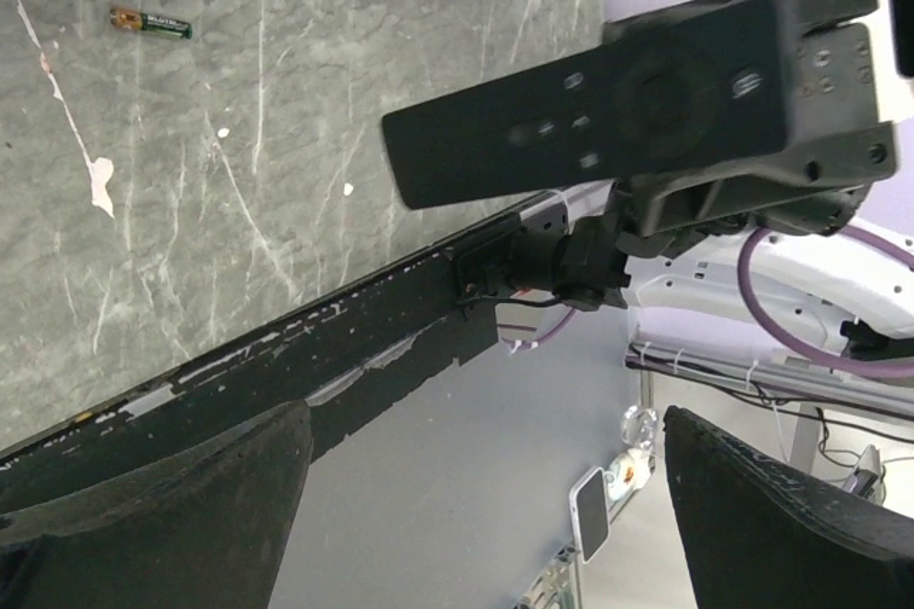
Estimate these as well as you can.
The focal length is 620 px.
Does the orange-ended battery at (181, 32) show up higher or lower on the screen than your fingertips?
The orange-ended battery at (181, 32) is higher in the image.
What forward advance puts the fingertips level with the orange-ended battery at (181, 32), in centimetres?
In the pointing direction, the distance still to close between the jaws and the orange-ended battery at (181, 32) is 29.9 cm.
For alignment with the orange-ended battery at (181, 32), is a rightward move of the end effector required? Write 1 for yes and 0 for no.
0
